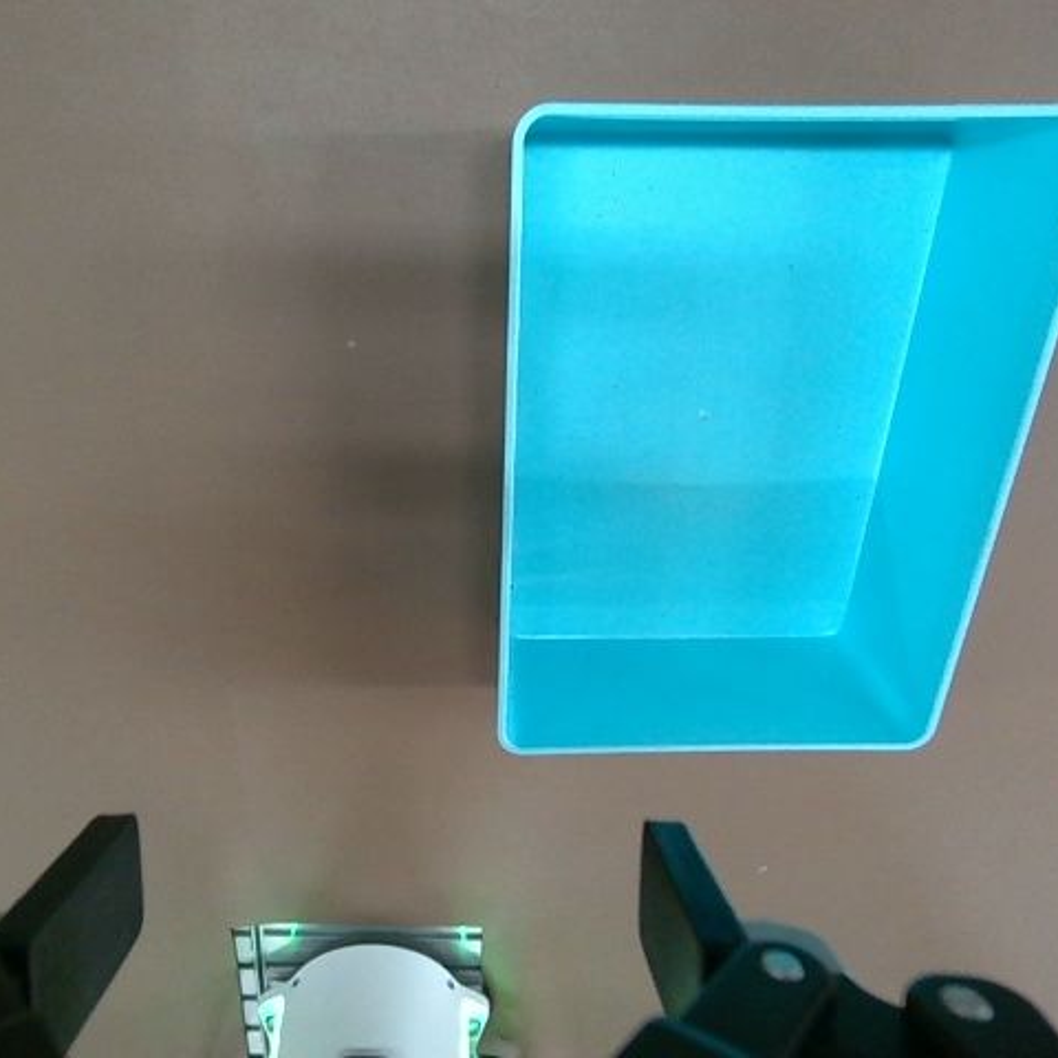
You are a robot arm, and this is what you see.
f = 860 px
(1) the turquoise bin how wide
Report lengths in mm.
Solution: 254
